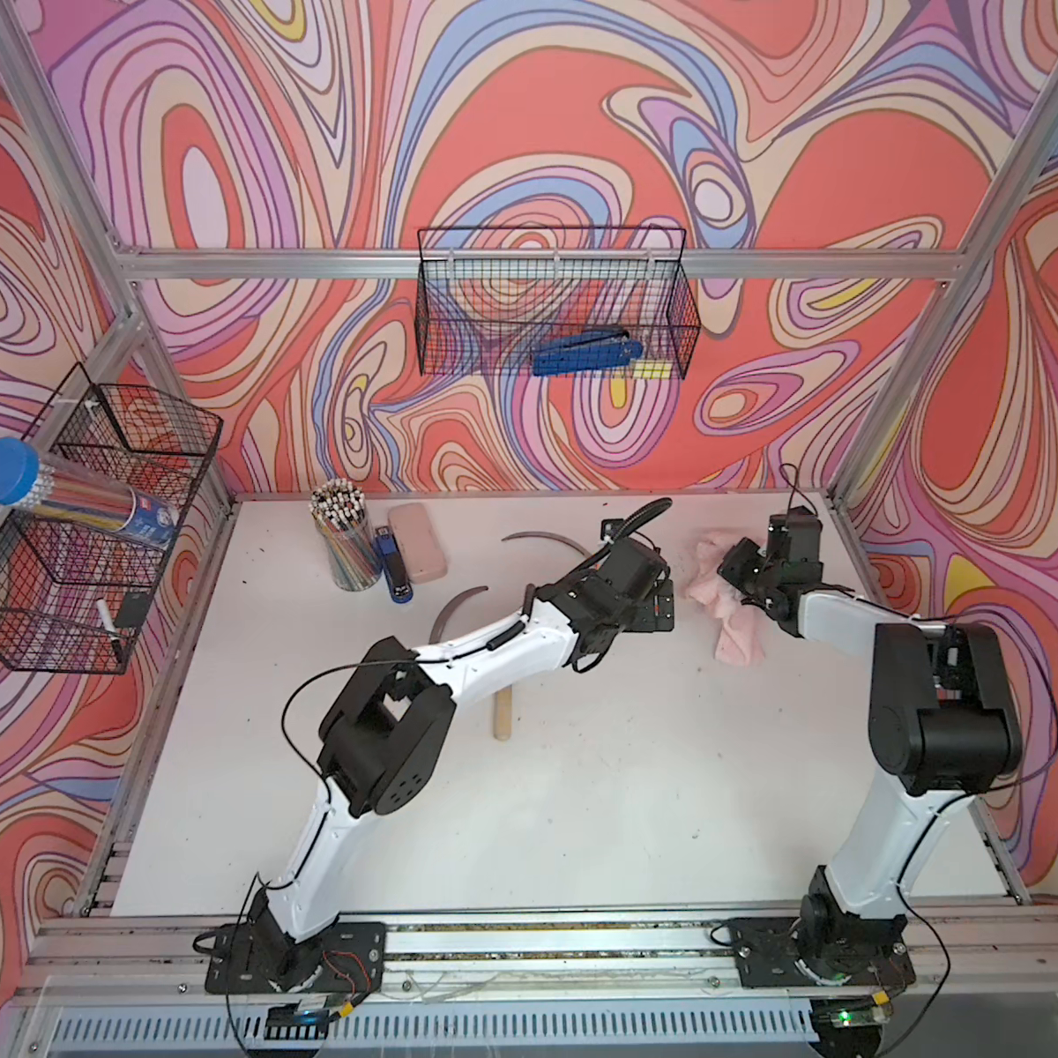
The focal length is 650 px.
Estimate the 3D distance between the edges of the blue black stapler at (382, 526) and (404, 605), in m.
0.147
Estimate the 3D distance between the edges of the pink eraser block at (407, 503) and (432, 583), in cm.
17.5
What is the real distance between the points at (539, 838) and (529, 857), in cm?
2.9
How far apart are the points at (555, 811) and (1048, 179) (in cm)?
101.0
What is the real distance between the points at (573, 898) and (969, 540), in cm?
74.0
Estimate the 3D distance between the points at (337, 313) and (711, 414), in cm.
65.3
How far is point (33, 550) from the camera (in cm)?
71.4
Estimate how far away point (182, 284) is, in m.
0.940
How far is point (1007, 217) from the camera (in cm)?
84.7
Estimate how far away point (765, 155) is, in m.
0.834
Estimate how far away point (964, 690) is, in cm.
56.9
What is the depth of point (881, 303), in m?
0.984
